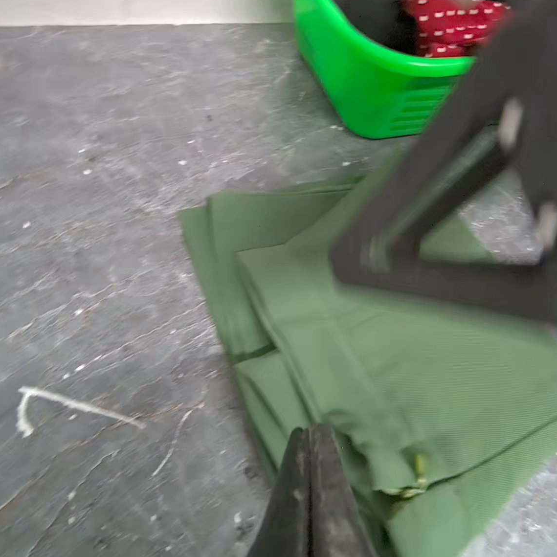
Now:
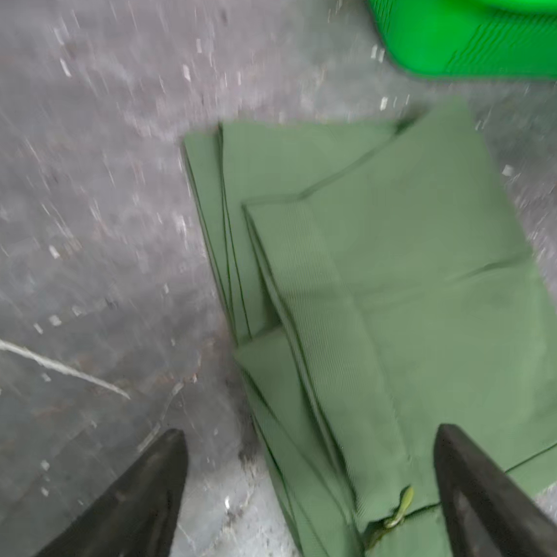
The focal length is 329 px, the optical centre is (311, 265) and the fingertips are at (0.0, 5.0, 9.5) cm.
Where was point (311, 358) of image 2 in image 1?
[305, 370]
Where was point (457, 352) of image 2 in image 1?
[435, 355]
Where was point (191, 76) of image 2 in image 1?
[185, 163]
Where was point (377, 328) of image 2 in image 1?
[360, 341]
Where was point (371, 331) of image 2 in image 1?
[354, 343]
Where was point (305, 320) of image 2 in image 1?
[293, 339]
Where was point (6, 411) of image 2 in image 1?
[38, 449]
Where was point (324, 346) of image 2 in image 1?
[315, 359]
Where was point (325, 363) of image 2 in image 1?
[318, 372]
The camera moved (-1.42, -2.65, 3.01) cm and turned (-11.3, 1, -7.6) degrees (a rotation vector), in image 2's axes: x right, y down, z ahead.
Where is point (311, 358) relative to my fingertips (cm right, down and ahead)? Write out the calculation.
In image 1: (305, 370)
Lens distortion: small
Without the rotation = (305, 370) rotated by (11.3, -1, 7.6) degrees = (291, 300)
Parallax in y = 300 − 358 = -58 px
Pixels from centre = 300 − 265 = 35 px
Depth = (focal length × move down − pixels from centre × move ahead) ÷ parallax = (329 × (-2.65) − 35 × 3.01) ÷ (-58) = (-871.85 − 105.35) ÷ (-58) = -977.2 ÷ (-58) = 16.8 cm
Right of the camera ≈ 0.0 cm
Down from the camera ≈ 4.5 cm
From the fingertips = (right, down, depth) − fingertips = (0.0, 4.5, 16.8) − (0.0, 5.0, 9.5) = (0.0, -0.5, 7.3) cm
Is that point where the fingertips would close? no
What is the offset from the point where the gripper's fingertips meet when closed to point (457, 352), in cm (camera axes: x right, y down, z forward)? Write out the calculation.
In image 1: (435, 355)
Lens distortion: small
Without the rotation = (435, 355) rotated by (11.3, -1, 7.6) degrees = (416, 302)
Parallax in y = 302 − 352 = -50 px
Pixels from centre = 302 − 265 = 37 px
Depth = (focal length × move down − pixels from centre × move ahead) ÷ parallax = (329 × (-2.65) − 37 × 3.01) ÷ (-50) = (-871.85 − 111.37) ÷ (-50) = -983.22 ÷ (-50) = 19.7 cm
Right of the camera ≈ 8.7 cm
Down from the camera ≈ 4.9 cm
From the fingertips = (right, down, depth) − fingertips = (8.7, 4.9, 19.7) − (0.0, 5.0, 9.5) = (8.7, -0.1, 10.2) cm
Is that point where the fingertips would close? no
